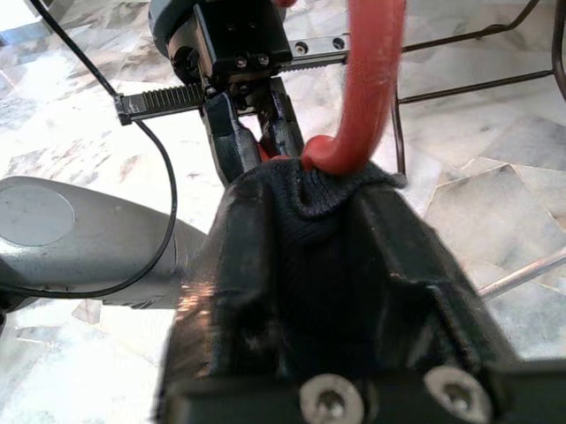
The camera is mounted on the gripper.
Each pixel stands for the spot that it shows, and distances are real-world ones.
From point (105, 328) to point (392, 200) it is 1080 mm.
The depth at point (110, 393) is 870 mm.
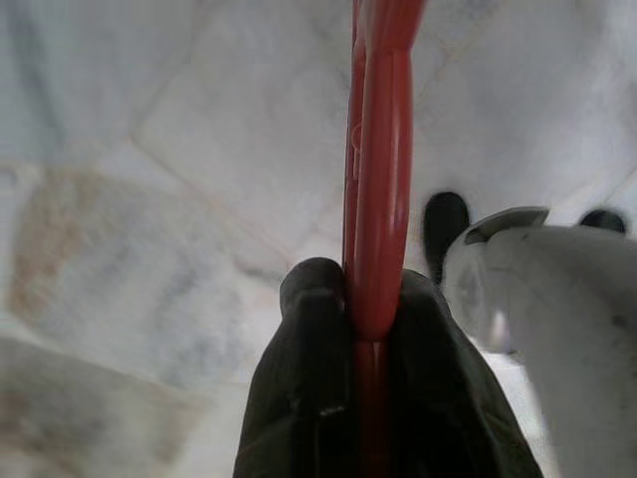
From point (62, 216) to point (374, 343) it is 768 mm.
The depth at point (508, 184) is 615 mm.
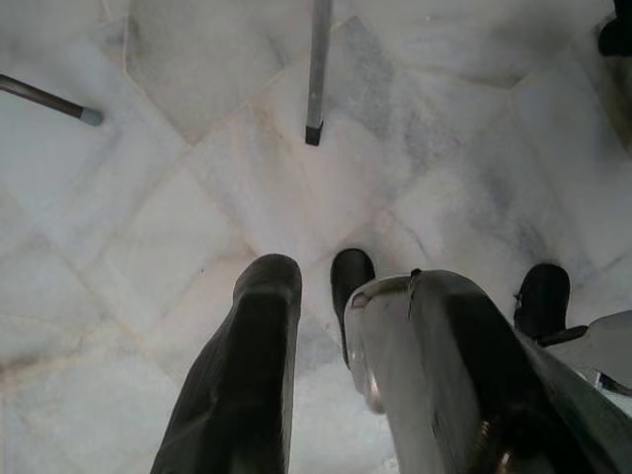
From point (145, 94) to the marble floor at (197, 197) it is 191 mm.
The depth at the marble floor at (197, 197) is 656 mm.
